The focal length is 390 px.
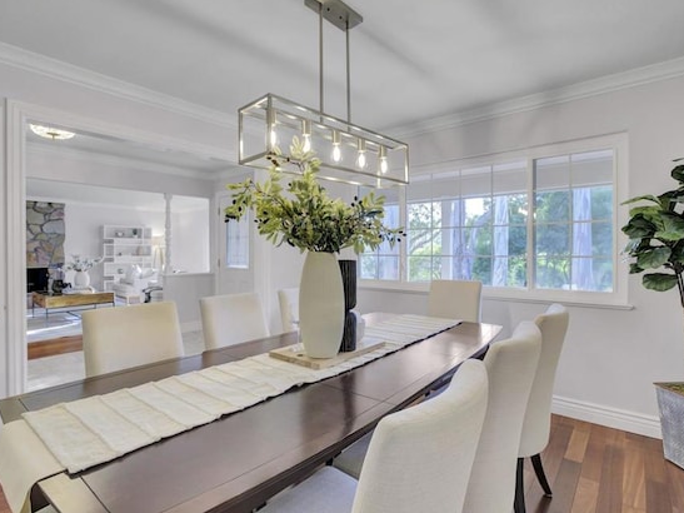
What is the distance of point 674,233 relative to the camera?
214 cm

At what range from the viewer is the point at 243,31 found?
2.10 m

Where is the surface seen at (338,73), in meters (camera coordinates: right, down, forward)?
(-0.03, -1.23, 2.63)

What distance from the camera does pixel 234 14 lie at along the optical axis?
1944mm

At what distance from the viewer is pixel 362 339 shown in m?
2.07

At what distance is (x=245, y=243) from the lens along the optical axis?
574cm

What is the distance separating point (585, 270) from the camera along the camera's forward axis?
10.00 feet

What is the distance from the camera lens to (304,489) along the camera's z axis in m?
1.19

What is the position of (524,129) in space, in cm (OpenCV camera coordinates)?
(147, -103, 324)

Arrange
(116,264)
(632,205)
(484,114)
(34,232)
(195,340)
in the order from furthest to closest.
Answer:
(116,264)
(34,232)
(195,340)
(484,114)
(632,205)

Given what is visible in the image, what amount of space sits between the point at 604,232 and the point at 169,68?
3280 millimetres

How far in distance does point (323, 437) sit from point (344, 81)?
2461mm

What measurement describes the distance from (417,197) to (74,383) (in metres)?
3.27

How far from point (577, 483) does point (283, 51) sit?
2.94 metres

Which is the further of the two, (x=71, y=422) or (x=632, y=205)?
(x=632, y=205)

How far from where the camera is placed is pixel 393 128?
12.7 ft

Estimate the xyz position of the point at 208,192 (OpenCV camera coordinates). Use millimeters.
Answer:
(-2171, -1037, 6170)

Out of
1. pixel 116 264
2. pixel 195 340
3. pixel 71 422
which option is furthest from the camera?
pixel 116 264

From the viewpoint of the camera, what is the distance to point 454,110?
11.2ft

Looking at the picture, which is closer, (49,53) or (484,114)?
(49,53)

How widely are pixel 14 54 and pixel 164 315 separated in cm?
184

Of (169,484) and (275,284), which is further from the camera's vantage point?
(275,284)

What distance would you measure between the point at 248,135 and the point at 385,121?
4.32ft
